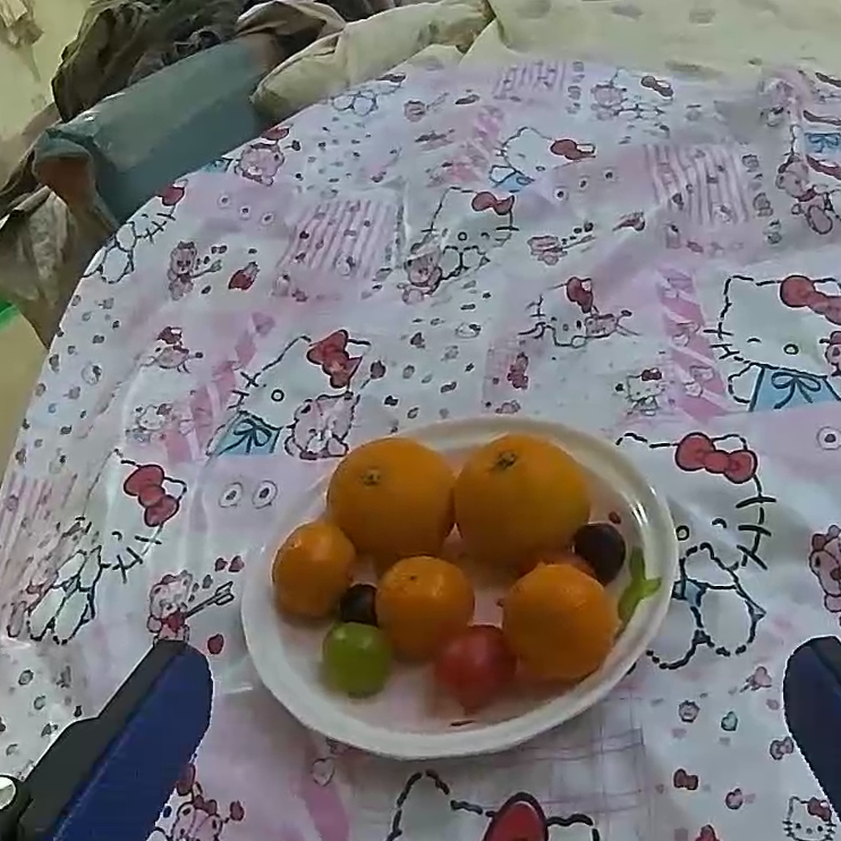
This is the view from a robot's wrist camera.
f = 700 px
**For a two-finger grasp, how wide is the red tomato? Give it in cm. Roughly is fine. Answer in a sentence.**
The width across the red tomato works out to 3 cm.

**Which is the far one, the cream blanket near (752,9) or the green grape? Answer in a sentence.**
Comparing the cream blanket with the green grape, the object at greater depth is the cream blanket.

